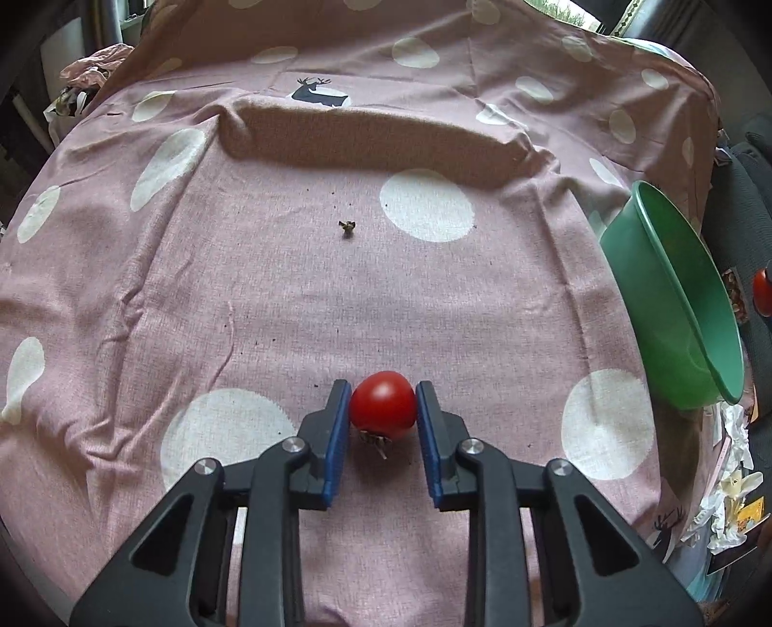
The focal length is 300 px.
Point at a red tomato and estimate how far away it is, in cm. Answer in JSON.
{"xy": [382, 405], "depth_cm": 10.5}
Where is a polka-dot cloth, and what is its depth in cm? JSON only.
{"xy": [290, 299], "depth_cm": 14.1}
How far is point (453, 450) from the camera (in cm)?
7.8
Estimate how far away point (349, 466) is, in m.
0.113
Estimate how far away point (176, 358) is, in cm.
11.3
